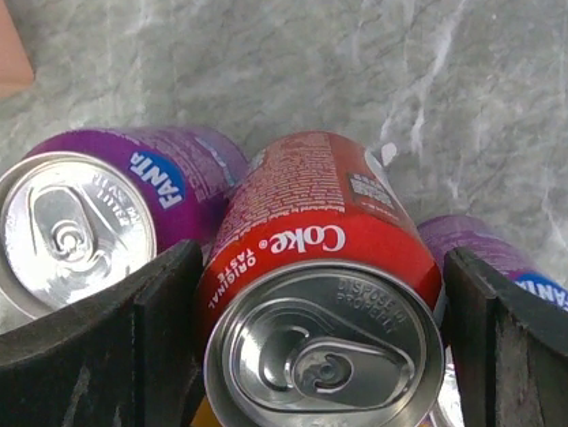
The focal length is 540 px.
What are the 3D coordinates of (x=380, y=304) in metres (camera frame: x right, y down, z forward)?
(0.021, 0.020, 0.114)

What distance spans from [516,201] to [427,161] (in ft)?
0.16

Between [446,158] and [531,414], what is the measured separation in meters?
0.19

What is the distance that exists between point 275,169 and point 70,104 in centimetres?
16.6

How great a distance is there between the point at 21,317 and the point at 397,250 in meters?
0.25

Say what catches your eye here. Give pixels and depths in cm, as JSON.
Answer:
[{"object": "red Coke can", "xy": [318, 278], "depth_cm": 11.3}]

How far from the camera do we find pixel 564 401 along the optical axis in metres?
0.06

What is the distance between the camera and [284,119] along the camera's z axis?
263 millimetres

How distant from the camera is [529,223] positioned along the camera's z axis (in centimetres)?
25.6

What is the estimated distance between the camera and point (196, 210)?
18.6 centimetres

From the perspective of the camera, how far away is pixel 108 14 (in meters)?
0.27

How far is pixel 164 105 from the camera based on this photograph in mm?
271

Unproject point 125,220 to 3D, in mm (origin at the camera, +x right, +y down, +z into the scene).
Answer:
(-46, 2, 166)

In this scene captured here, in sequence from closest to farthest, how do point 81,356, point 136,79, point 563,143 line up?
point 81,356 → point 563,143 → point 136,79

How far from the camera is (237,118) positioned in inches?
10.49

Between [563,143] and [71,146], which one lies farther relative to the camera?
[563,143]

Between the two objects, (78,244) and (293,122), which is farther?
(293,122)

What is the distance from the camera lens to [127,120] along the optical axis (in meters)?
0.28
